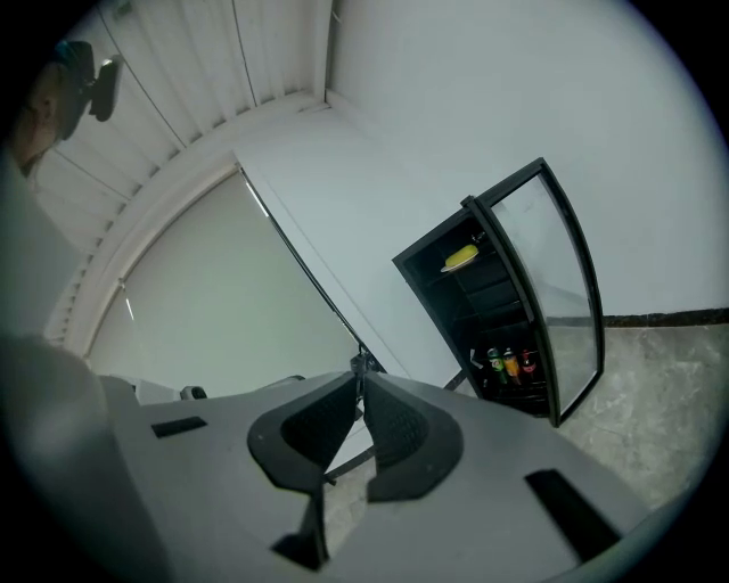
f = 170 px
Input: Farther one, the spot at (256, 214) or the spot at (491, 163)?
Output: spot at (256, 214)
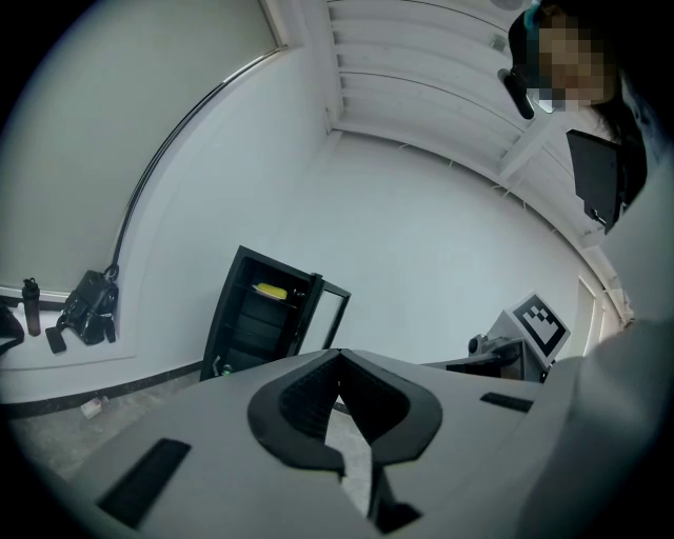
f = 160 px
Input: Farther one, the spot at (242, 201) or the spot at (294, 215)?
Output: spot at (294, 215)
